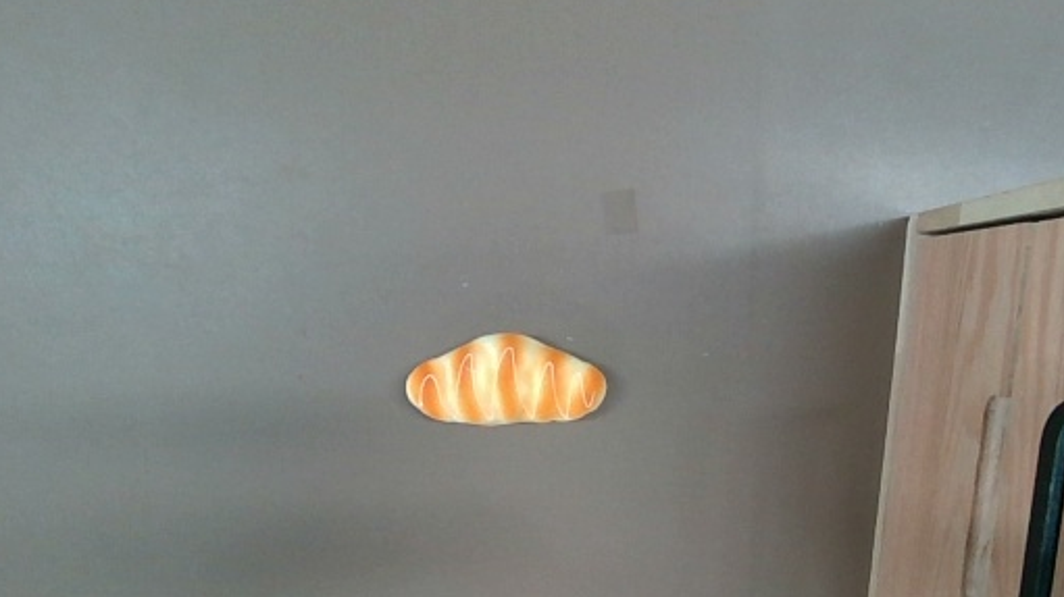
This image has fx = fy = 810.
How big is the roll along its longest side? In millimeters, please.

135 mm

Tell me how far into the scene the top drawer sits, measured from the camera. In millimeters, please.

441 mm

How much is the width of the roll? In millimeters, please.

61 mm

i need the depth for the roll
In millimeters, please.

543 mm

